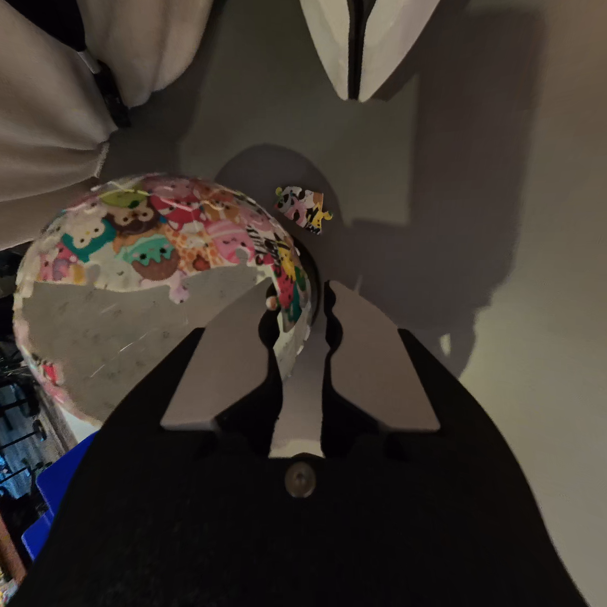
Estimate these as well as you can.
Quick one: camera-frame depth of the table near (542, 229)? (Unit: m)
Roughly 0.119 m.
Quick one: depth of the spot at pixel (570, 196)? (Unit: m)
Roughly 0.112 m.
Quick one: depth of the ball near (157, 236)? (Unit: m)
Roughly 0.083 m.
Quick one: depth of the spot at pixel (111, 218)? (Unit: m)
Roughly 0.084 m.
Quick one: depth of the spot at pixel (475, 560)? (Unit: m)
Roughly 0.040 m.
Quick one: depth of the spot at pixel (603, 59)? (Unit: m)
Roughly 0.101 m.
